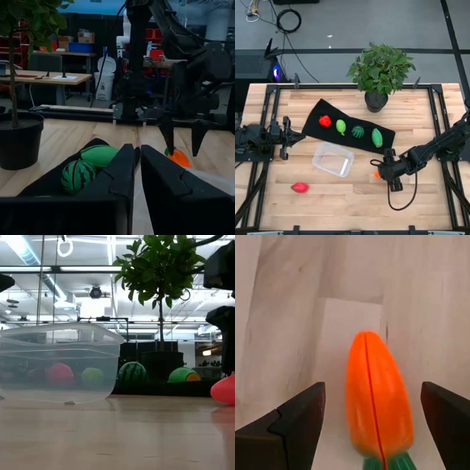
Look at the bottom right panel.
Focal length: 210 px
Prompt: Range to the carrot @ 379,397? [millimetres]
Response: ~117 millimetres.

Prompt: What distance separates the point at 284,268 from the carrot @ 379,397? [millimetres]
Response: ~111 millimetres.

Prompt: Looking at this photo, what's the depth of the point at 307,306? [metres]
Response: ~0.149 metres.

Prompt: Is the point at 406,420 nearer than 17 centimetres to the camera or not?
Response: Yep.

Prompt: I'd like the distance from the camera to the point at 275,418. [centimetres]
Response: ~6.8 centimetres.

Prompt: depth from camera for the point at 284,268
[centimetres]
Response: ~15.1 centimetres.

